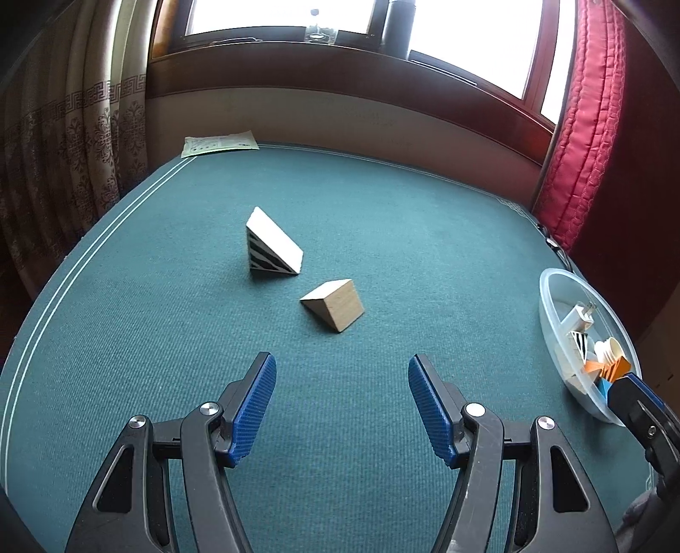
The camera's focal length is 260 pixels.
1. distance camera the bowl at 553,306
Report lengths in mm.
189 millimeters
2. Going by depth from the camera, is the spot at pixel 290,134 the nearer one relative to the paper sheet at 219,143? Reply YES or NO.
NO
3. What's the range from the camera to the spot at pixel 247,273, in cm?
20.0 centimeters
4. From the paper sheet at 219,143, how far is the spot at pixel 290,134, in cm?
16.0 centimeters
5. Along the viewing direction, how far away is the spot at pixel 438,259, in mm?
264 millimeters
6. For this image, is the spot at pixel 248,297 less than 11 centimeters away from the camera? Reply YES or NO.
NO
